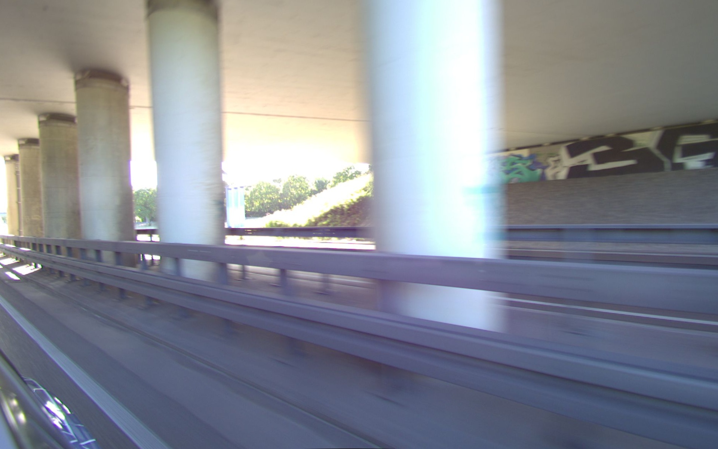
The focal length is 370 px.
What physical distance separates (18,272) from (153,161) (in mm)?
10580

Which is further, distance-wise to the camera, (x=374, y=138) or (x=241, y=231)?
(x=241, y=231)

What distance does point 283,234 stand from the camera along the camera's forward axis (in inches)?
298

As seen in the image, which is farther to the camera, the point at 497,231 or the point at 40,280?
the point at 497,231

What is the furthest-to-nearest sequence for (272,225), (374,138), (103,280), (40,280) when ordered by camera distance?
1. (40,280)
2. (103,280)
3. (272,225)
4. (374,138)

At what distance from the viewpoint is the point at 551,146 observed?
24277 mm

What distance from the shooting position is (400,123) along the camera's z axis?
10.7 ft

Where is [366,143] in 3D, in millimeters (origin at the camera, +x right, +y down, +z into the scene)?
(127, -755, 3643)

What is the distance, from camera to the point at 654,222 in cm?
382

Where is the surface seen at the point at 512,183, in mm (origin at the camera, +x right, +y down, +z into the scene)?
(10658, -2567, 24960)

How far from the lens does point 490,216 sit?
2306 cm

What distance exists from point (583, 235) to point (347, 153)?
22.1 meters

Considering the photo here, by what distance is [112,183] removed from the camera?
33.5 feet

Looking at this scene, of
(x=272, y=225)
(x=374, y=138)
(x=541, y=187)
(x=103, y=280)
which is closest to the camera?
(x=374, y=138)

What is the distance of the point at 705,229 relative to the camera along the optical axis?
3.54 metres

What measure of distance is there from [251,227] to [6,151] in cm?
1931

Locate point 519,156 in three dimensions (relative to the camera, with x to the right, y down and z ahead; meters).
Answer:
(11.38, -4.42, 25.64)

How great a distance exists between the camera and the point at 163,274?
9.82 metres

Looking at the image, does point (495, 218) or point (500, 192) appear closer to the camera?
point (495, 218)

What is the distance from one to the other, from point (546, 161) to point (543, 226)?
6.44 meters

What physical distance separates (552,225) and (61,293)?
68.5 ft

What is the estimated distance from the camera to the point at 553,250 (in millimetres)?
2190

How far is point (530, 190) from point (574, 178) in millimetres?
2548
